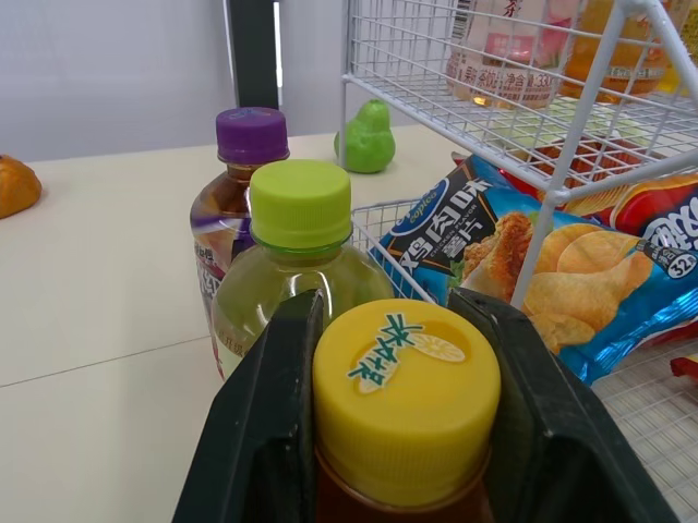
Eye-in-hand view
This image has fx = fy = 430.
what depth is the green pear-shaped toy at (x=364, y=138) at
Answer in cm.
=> The z-distance from the camera to the green pear-shaped toy at (x=364, y=138) is 51 centimeters.
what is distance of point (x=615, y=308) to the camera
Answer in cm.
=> The depth of point (x=615, y=308) is 20 centimeters.
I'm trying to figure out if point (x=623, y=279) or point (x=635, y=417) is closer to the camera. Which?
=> Of point (x=623, y=279) and point (x=635, y=417), nearest the camera position is point (x=623, y=279).
